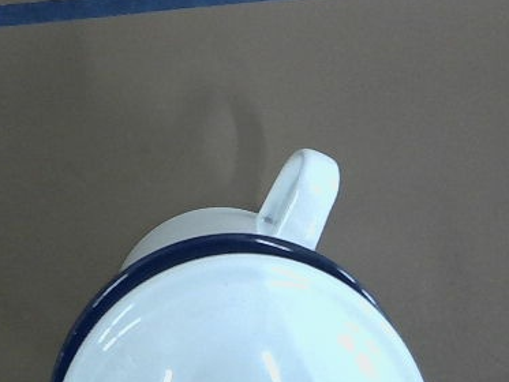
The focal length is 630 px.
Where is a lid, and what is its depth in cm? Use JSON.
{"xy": [235, 329], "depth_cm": 15.9}
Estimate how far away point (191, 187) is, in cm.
28.5
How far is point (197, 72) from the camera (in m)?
0.285
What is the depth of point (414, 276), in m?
0.287
